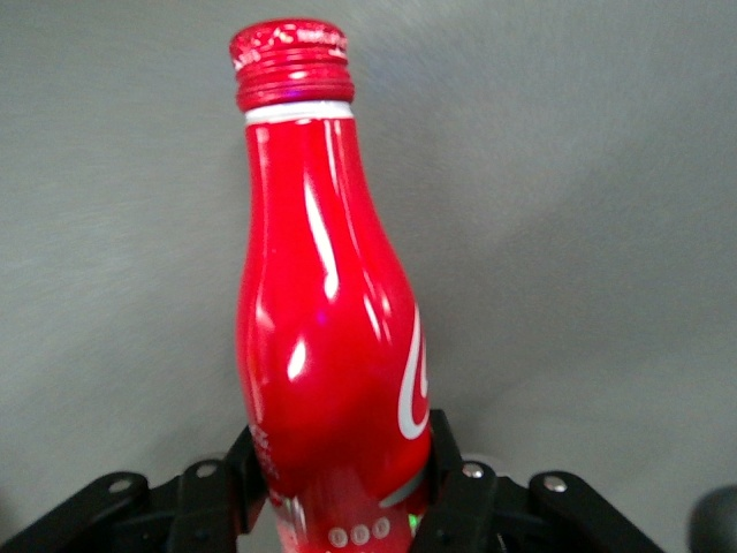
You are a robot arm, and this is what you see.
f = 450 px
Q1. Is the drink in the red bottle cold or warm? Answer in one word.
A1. Unknown

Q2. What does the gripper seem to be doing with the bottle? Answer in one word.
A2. Grasping

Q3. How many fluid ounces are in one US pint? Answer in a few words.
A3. 16 fluid ounces

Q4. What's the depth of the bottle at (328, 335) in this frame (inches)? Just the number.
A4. 3.9

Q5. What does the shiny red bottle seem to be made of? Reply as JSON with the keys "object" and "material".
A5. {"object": "red bottle", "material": "metal"}

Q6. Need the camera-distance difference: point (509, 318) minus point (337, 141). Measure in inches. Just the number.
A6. 2.6

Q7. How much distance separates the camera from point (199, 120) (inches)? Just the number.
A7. 5.7

